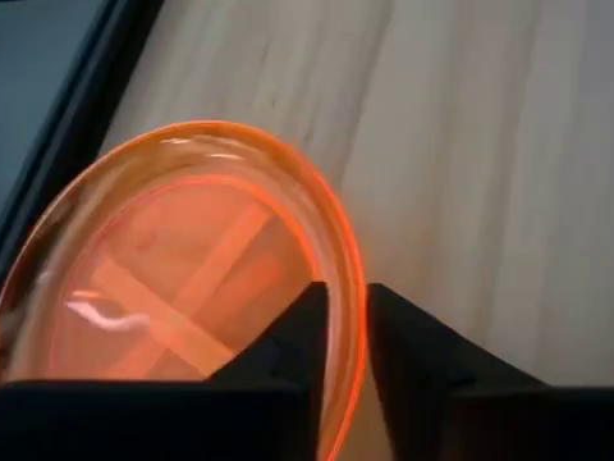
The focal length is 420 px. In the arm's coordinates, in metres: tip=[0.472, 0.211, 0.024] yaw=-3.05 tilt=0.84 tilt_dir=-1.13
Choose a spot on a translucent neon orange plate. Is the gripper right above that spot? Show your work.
Translucent neon orange plate: pixel (181, 268)
Going straight down, the gripper lands at: (373, 322)
Offset right in the picture ~ -0.070 m
Offset up in the picture ~ 0.024 m
Picture right, in the arm's axes = (cos(yaw), sin(yaw)) = (cos(-3.05), sin(-3.05)) = (-0.996, -0.091)
Picture up, in the arm's axes = (-sin(yaw), cos(yaw)) = (0.091, -0.996)
Move = offset right * picture right + offset up * picture up = -0.070 * (-0.996, -0.091) + 0.024 * (0.091, -0.996) = (0.072, -0.018) m
Target = tip + move = (0.472, 0.211) + (0.072, -0.018) = (0.544, 0.193) m
Distance to move = sqrt(0.072**2 + (-0.018)**2) = 0.074 m
Lined up (within 0.02 m)? 0.074 >= 0.02, so no
